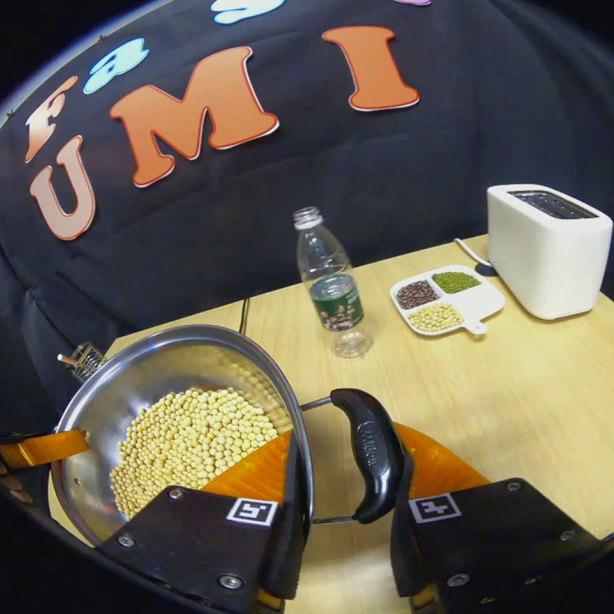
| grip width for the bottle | 0.055 metres. |
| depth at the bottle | 0.310 metres. |
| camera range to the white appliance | 0.249 metres. |
